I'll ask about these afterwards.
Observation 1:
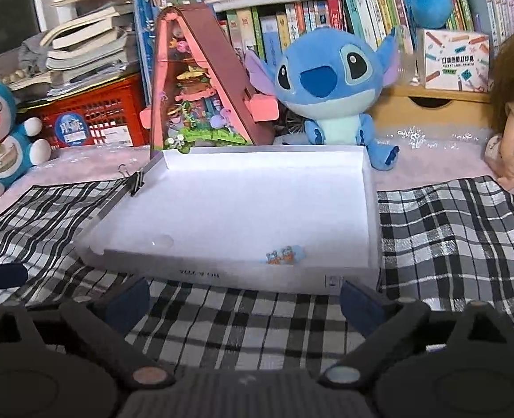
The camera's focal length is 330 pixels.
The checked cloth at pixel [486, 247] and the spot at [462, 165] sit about 180mm from each other.
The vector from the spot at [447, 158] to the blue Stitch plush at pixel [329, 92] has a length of 206mm.
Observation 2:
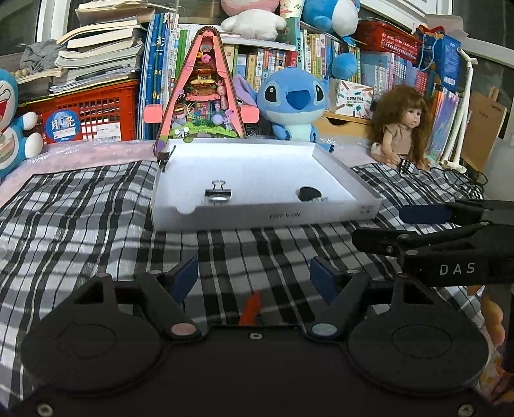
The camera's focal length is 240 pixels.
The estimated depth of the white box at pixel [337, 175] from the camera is 414mm.
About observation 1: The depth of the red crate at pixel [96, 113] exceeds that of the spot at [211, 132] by 105mm.
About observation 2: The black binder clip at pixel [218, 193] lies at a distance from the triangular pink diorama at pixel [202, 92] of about 220mm.
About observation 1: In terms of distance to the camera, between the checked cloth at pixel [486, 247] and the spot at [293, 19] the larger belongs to the spot at [293, 19].
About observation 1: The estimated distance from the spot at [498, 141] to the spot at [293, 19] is 379mm.
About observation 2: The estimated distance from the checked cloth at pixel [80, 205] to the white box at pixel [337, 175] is 416mm.
